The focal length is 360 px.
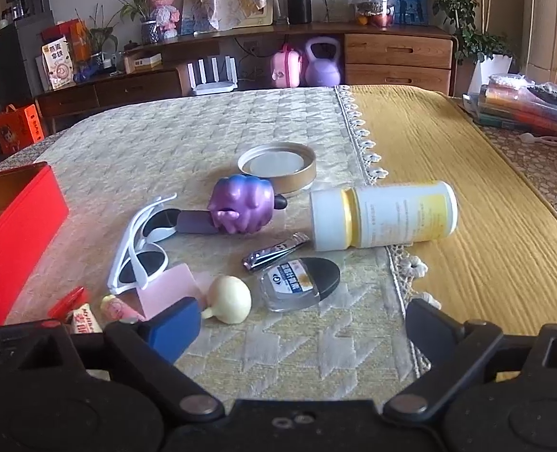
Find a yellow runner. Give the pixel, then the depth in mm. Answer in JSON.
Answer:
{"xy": [480, 228], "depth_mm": 266}

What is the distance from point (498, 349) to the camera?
7.2 centimetres

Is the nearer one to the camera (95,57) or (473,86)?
(473,86)

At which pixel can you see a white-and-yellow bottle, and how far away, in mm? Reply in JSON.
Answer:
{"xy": [384, 216], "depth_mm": 233}

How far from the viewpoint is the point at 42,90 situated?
1.895m

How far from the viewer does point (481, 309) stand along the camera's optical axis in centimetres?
20.2

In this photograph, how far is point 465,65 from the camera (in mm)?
1351

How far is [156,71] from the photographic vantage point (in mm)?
1669

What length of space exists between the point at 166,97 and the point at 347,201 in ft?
5.829

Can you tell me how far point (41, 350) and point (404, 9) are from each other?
1955 mm

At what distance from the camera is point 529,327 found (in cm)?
18.2

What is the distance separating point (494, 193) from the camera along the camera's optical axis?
0.998ft

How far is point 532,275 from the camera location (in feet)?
0.706

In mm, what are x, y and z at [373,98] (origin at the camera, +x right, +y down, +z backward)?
(153, -209, -543)

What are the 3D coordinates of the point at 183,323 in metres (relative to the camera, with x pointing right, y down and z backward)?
(-0.033, 0.034, -0.117)

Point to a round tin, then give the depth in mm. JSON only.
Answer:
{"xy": [277, 164], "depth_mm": 342}

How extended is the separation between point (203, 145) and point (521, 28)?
1759 mm

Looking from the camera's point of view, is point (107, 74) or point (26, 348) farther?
point (107, 74)

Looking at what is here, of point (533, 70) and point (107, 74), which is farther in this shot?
point (107, 74)

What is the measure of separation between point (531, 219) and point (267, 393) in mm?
272
